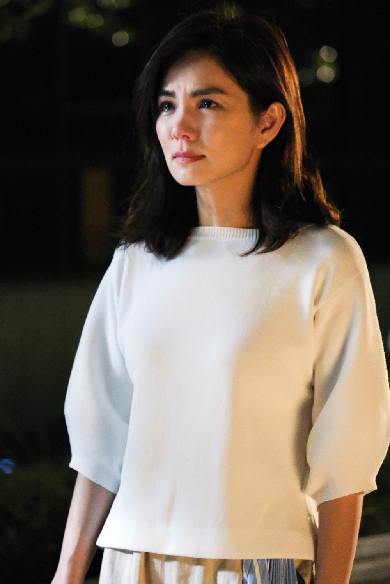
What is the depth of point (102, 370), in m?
4.895
